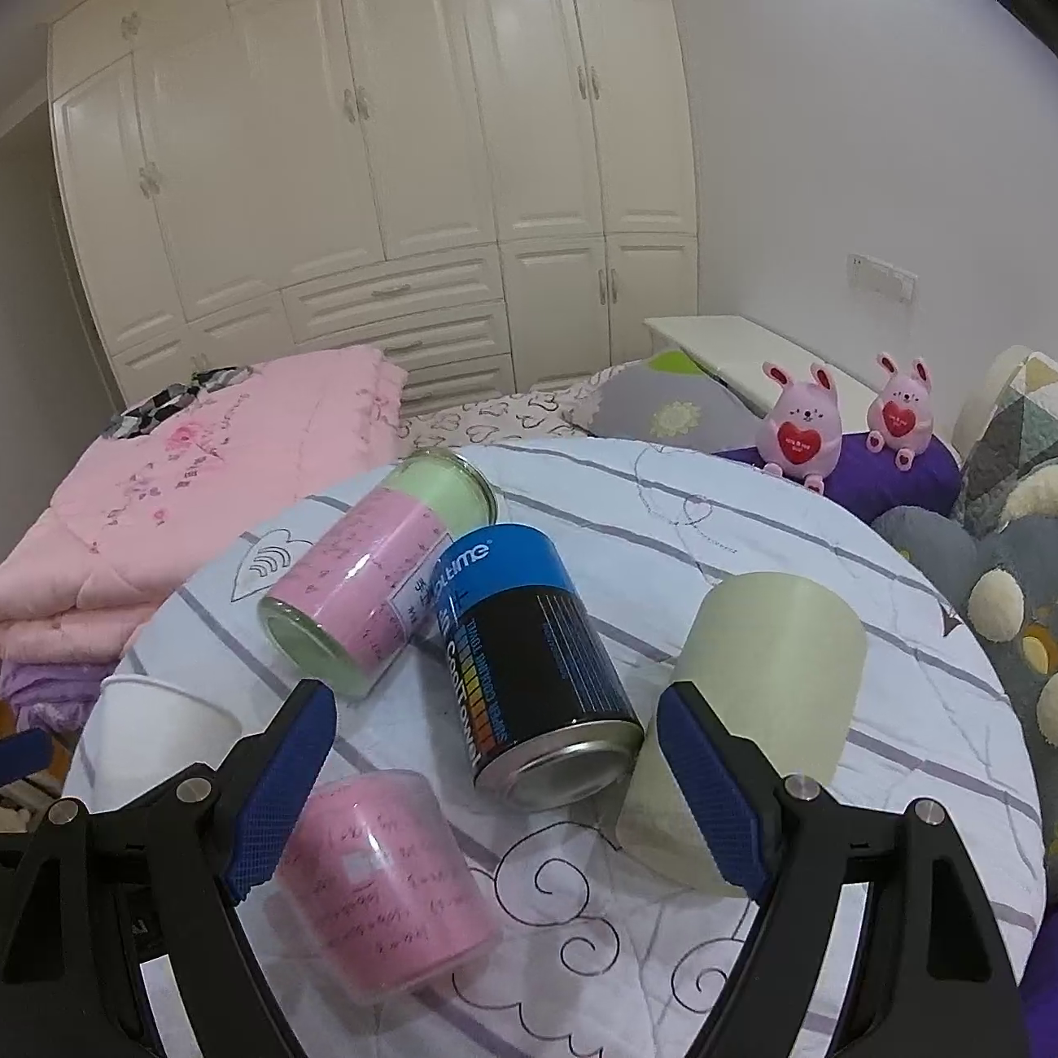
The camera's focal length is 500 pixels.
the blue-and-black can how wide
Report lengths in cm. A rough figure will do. 6
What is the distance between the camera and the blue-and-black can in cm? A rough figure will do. 15
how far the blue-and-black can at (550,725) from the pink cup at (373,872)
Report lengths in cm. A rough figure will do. 7
